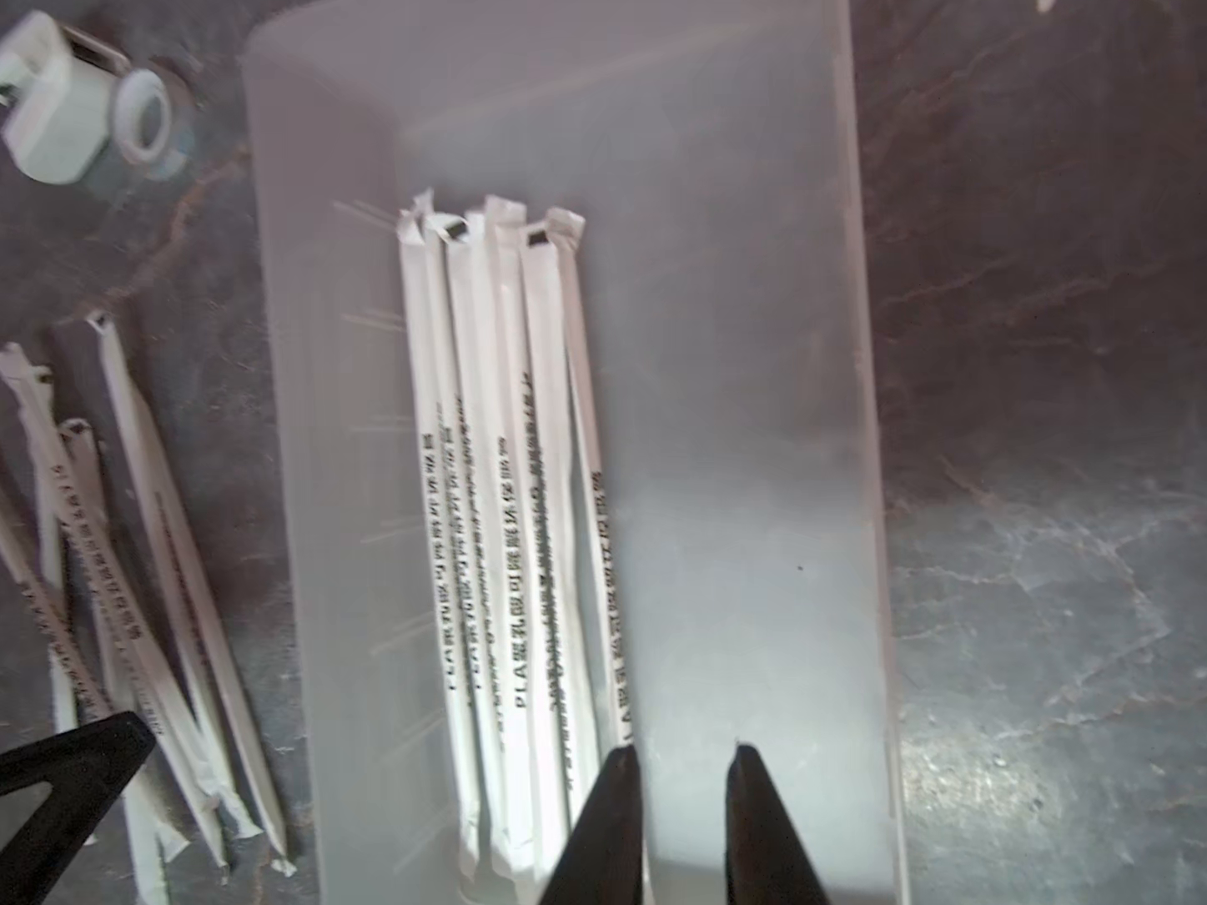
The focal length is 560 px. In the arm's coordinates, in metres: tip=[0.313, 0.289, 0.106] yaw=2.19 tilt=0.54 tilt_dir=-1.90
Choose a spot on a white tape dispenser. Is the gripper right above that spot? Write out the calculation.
White tape dispenser: pixel (59, 112)
Going straight down, the gripper lands at: (774, 625)
Gap right in the picture ~ -0.326 m
Gap up in the picture ~ 0.193 m
Picture right, in the arm's axes = (cos(yaw), sin(yaw)) = (cos(2.19), sin(2.19)) = (-0.580, 0.814)
Picture up, in the arm's axes = (-sin(yaw), cos(yaw)) = (-0.814, -0.580)
Move = gap right * picture right + gap up * picture up = -0.326 * (-0.580, 0.814) + 0.193 * (-0.814, -0.580) = (0.032, -0.377) m
Target = tip + move = (0.313, 0.289) + (0.032, -0.377) = (0.345, -0.088) m
Length of the move = sqrt(0.032**2 + (-0.377)**2) = 0.378 m
Lined up (within 0.02 m)? 0.378 >= 0.02, so no
